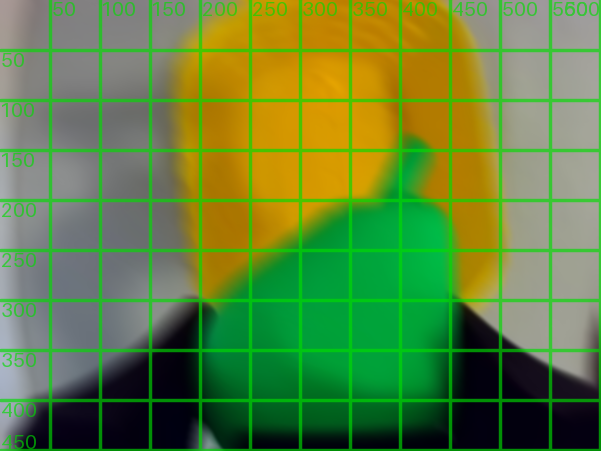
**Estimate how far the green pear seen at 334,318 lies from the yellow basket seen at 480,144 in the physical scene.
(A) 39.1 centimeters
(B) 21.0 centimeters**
(B) 21.0 centimeters

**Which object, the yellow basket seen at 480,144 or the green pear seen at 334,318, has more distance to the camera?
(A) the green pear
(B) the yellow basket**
(B) the yellow basket

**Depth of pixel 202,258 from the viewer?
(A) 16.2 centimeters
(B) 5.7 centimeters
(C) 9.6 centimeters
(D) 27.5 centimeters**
(D) 27.5 centimeters

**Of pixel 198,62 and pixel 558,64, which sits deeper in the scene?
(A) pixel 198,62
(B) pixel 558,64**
(B) pixel 558,64

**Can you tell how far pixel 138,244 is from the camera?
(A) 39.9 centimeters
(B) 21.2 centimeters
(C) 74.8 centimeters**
(A) 39.9 centimeters

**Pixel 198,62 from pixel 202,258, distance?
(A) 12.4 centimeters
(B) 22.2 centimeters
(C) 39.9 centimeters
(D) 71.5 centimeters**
(A) 12.4 centimeters

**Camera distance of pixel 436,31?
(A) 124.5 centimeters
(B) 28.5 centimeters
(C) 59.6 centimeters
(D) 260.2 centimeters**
(B) 28.5 centimeters

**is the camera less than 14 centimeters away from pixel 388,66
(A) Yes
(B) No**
(B) No

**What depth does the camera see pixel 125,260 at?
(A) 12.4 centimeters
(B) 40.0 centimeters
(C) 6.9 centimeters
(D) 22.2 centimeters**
(B) 40.0 centimeters

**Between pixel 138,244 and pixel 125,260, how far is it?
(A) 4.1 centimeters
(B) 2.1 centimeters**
(B) 2.1 centimeters

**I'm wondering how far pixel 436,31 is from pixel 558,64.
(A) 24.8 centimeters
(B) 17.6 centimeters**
(B) 17.6 centimeters

